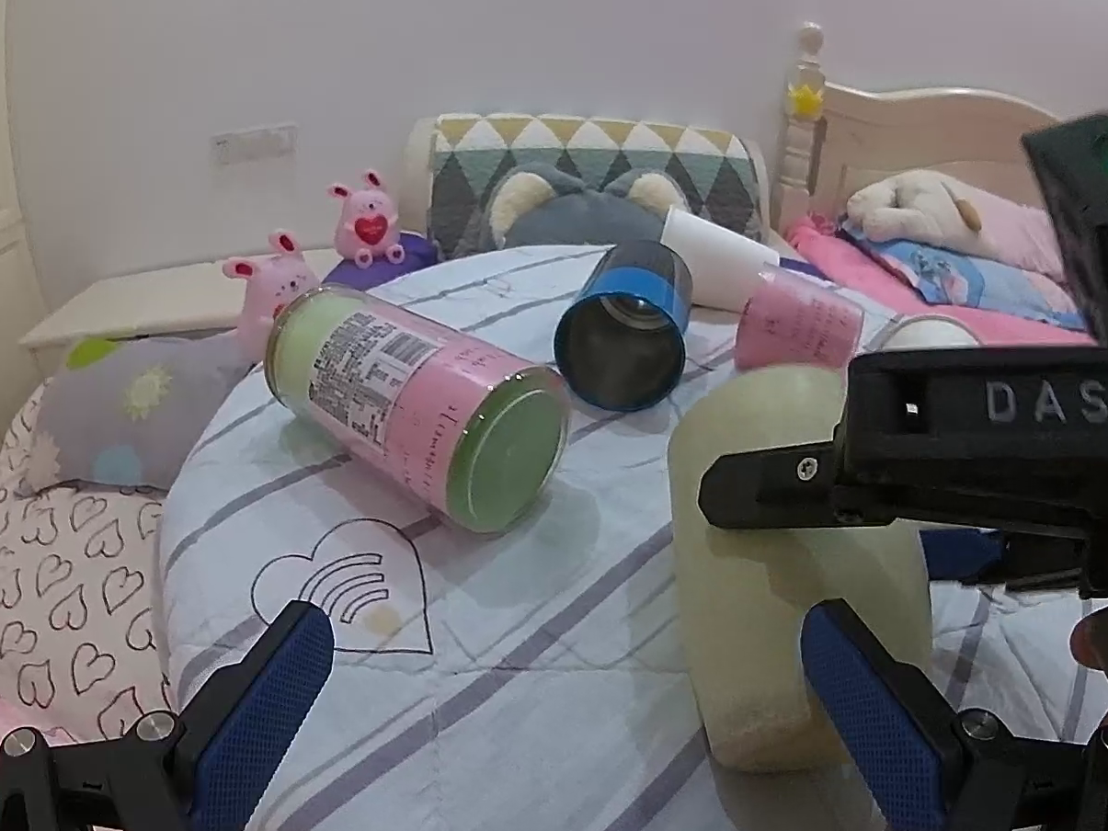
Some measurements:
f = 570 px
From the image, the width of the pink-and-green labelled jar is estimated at 2.3 inches.
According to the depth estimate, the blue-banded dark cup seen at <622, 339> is 10.8 inches from the camera.
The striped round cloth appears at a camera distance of 5.4 inches.
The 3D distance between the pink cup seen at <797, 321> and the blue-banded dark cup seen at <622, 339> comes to 4.1 inches.
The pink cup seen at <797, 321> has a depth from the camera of 11.5 inches.
